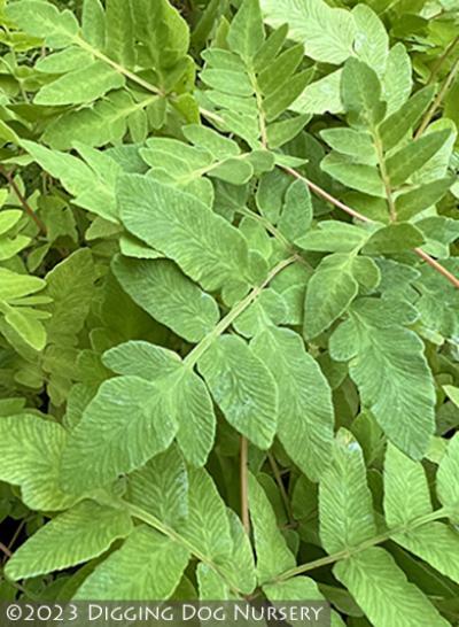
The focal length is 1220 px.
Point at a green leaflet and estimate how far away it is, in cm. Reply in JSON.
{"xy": [389, 372], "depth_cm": 44.1}
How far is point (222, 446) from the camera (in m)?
0.501
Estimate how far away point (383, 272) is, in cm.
47.5
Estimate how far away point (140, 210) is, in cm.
43.9
